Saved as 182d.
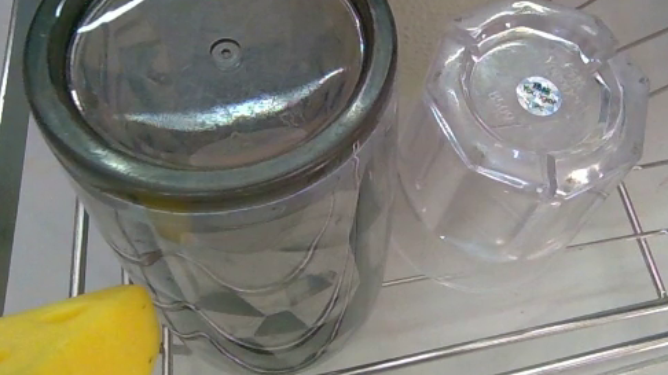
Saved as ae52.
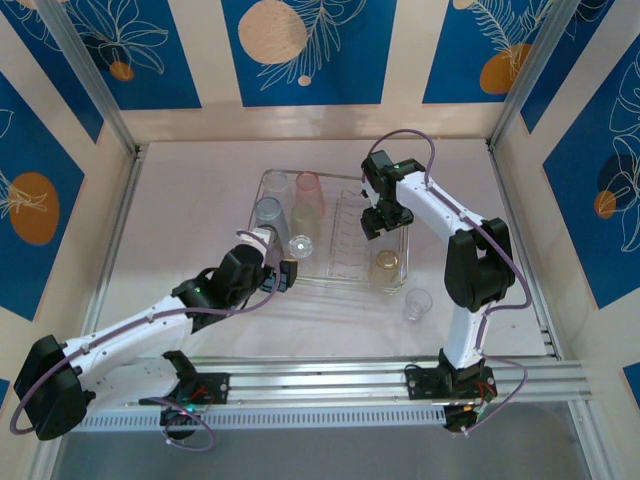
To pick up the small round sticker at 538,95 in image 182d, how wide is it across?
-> 0.013 m
